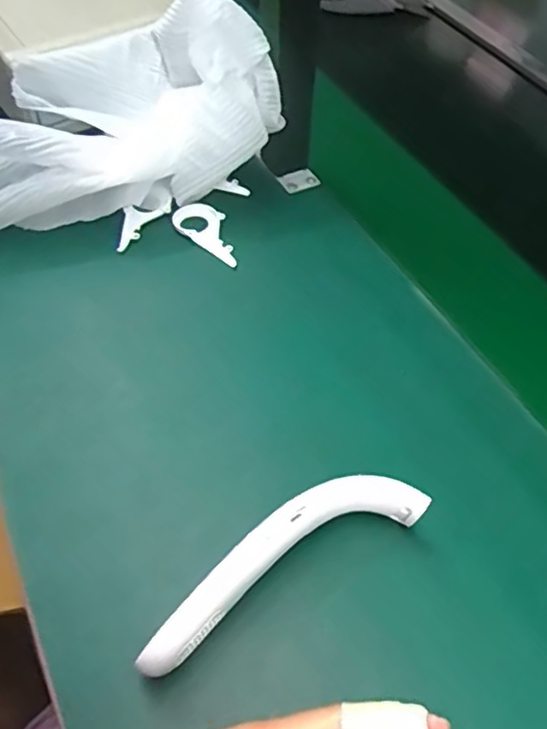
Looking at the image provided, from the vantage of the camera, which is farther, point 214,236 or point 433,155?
point 433,155

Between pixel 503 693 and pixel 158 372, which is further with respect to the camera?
pixel 158 372

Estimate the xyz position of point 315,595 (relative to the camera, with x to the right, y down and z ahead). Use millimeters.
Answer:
(29, 154, 427)

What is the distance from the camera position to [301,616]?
42.3 cm

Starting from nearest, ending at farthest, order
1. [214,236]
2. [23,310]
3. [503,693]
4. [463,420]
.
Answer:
1. [503,693]
2. [463,420]
3. [23,310]
4. [214,236]

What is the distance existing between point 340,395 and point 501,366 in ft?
0.83

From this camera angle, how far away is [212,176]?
0.61 metres

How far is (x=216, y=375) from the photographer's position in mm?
535

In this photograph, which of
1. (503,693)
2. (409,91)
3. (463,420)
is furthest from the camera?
(409,91)

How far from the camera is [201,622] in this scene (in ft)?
1.22

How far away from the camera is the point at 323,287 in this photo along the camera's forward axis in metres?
0.57

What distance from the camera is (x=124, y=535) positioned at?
17.69 inches

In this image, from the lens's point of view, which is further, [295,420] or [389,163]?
[389,163]

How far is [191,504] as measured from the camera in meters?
0.47

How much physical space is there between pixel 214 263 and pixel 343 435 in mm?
216

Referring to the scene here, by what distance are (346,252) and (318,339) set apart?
110 millimetres

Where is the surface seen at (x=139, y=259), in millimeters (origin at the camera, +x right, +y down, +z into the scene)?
(-128, -102, 608)

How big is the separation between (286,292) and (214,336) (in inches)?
3.15

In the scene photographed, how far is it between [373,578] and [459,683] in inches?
3.24

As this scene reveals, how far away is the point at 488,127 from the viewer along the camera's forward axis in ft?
6.09

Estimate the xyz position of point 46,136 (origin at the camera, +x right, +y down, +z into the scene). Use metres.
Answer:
(-0.203, -0.206, 0.568)

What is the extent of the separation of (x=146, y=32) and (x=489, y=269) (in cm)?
43.3

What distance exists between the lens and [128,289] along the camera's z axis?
578 millimetres
